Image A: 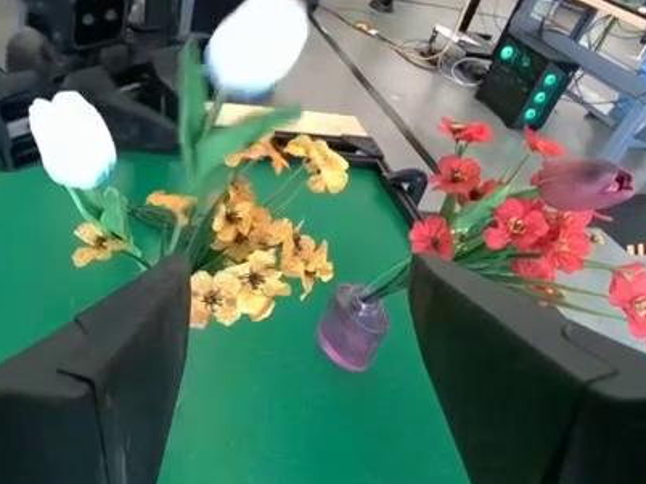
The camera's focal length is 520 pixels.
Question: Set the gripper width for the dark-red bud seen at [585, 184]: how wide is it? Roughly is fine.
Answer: 31 mm.

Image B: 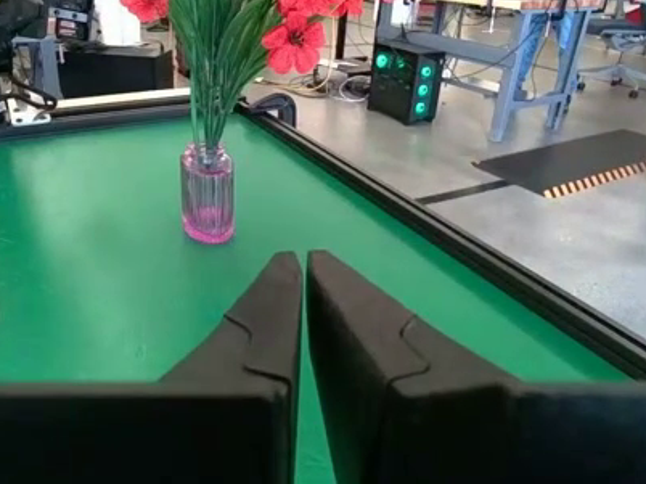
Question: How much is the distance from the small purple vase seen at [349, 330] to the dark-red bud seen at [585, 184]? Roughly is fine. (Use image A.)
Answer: 284 mm.

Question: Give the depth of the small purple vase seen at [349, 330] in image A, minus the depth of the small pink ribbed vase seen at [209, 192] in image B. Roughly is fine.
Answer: 94 mm.

